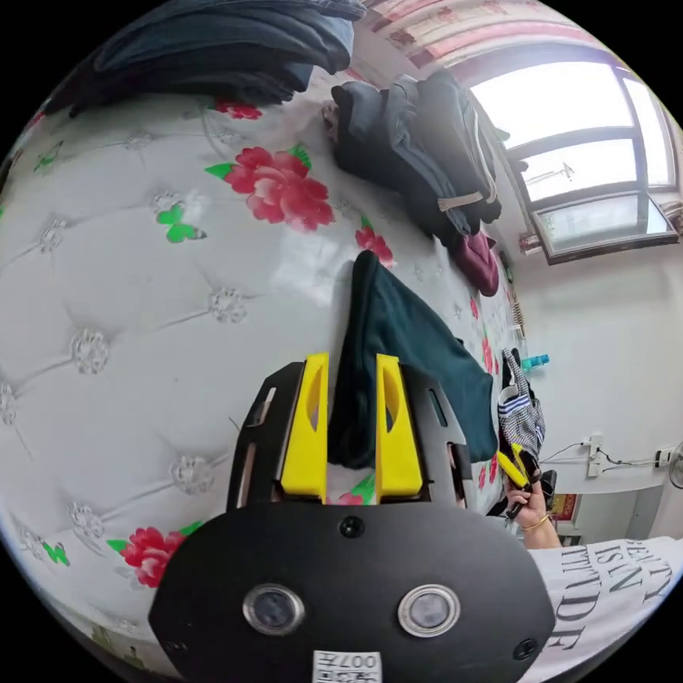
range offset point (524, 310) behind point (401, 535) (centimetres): 146.2
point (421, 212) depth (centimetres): 39.9
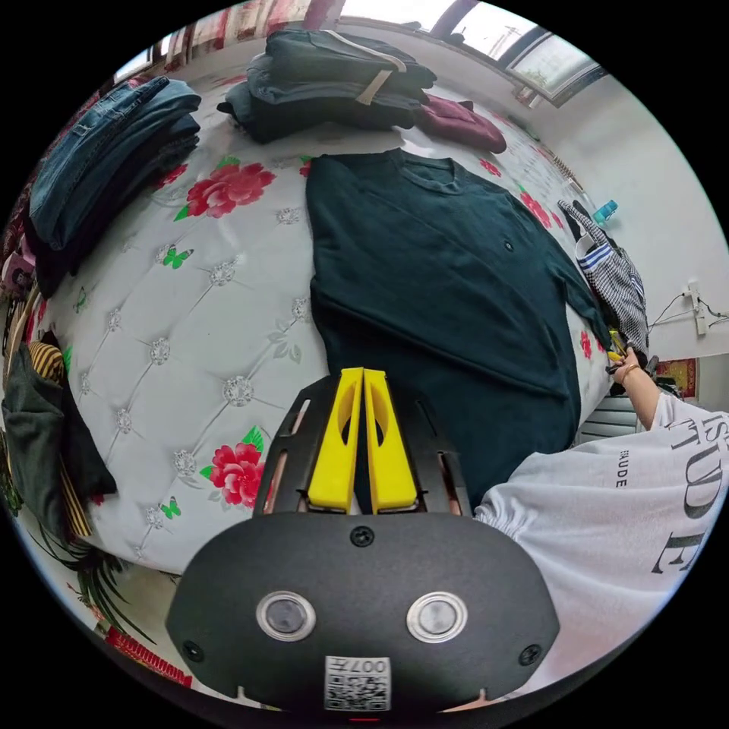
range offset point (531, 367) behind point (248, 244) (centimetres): 6.5
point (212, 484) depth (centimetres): 18.4
